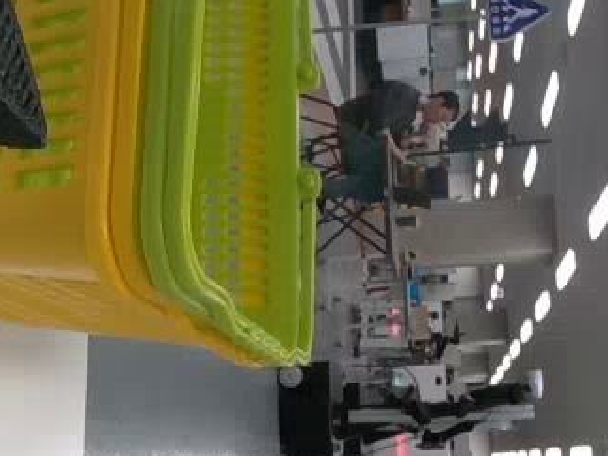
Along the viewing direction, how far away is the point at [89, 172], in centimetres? 28.1
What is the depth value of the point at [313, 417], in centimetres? 437.9
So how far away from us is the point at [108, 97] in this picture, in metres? 0.294
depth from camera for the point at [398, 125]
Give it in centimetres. 494.9
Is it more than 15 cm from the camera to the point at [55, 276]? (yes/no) yes
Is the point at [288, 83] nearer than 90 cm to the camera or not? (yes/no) yes
